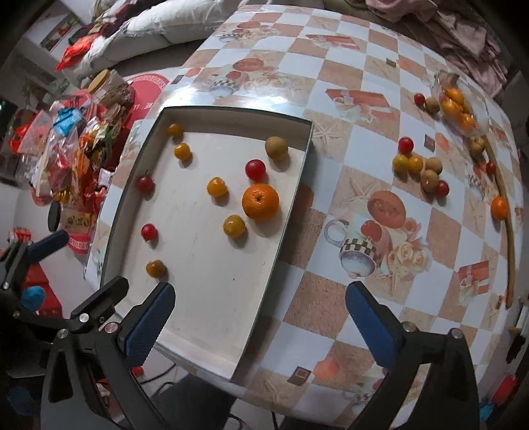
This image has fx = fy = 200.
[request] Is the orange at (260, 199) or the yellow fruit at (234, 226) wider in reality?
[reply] the orange
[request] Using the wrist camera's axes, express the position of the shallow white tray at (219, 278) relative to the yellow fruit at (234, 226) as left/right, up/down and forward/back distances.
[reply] 1.9 cm left, 5.7 cm down, 1.2 cm forward
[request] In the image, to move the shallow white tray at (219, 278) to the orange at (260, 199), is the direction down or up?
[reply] up
